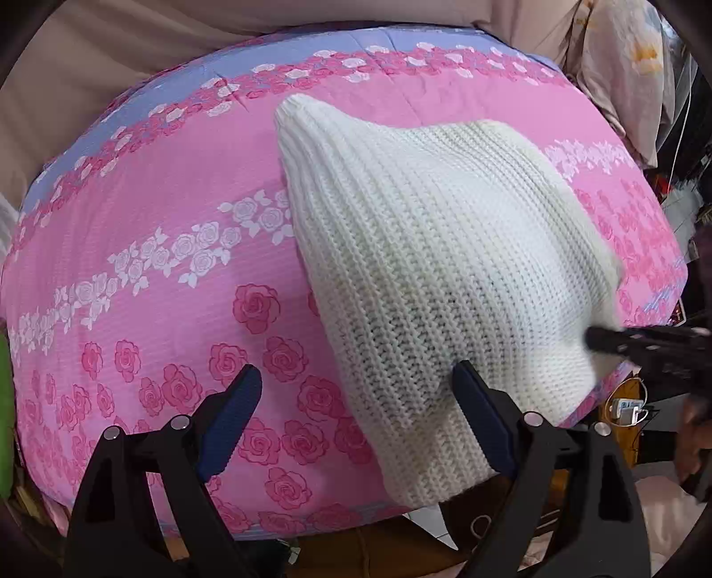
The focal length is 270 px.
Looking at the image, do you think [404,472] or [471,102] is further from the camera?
[471,102]

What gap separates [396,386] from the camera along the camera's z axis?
116mm

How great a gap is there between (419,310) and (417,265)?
2.0cm

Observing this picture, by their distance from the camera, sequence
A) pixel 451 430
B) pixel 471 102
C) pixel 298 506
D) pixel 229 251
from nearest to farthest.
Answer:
pixel 451 430 < pixel 298 506 < pixel 229 251 < pixel 471 102

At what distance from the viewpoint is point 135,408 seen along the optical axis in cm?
15.8

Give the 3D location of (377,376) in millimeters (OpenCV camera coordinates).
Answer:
(10, 39, 119)

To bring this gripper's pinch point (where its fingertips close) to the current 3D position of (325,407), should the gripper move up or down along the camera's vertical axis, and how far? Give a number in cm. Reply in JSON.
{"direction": "down", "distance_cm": 4.3}

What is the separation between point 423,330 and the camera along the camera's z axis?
113 mm

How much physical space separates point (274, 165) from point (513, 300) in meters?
0.227

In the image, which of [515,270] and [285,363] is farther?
[285,363]

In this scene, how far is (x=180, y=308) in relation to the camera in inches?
7.31

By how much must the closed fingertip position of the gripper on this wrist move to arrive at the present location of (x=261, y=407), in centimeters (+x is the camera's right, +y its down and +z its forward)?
(-6.3, 4.5, 3.5)

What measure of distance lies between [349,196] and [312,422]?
0.459 ft

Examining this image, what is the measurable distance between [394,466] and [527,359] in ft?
0.279

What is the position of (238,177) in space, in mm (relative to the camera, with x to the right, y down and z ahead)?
(-111, -105, 226)

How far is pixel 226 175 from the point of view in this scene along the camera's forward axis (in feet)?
0.745

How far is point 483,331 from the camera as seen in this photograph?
0.361 ft

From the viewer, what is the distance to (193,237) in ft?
0.673

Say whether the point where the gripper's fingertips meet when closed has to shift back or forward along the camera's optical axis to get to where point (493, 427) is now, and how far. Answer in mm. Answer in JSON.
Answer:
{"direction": "back", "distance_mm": 58}

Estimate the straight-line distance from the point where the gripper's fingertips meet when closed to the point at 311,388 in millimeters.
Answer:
57

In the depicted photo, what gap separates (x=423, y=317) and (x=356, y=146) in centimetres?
10.6

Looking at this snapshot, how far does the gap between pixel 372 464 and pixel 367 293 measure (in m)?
0.118

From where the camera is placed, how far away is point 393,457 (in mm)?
118

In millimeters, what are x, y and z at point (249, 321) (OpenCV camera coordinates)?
(-76, 23, 183)

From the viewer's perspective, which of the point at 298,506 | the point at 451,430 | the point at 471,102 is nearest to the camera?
the point at 451,430

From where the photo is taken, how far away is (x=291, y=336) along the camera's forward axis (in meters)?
0.180

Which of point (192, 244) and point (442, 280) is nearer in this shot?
point (442, 280)
